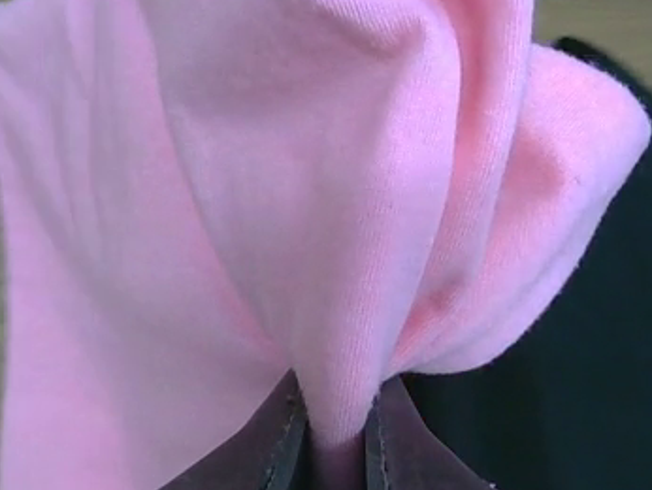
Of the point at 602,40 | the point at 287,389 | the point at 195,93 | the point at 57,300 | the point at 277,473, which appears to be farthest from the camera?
the point at 602,40

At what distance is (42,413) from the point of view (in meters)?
0.268

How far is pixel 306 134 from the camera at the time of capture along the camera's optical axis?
0.488 feet

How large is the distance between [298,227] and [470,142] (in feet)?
0.131

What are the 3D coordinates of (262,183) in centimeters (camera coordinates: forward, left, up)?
(15.6, 1.3, 1.2)

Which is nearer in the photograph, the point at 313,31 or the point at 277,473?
the point at 277,473

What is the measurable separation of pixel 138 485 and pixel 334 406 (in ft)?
0.560

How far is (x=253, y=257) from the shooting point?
0.161 m

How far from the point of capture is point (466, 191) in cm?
13.7

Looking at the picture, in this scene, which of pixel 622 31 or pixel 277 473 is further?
pixel 622 31

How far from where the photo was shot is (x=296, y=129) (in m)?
0.150

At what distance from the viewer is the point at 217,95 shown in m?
0.154

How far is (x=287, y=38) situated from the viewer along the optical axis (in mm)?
142

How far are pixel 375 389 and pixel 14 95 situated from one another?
0.202 metres

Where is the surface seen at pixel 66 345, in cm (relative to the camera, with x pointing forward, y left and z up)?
(26.8, 9.2, -3.6)

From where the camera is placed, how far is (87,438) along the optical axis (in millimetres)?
266

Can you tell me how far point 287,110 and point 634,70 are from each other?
1.050ft

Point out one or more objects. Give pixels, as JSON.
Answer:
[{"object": "folded pink t-shirt", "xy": [309, 187]}]
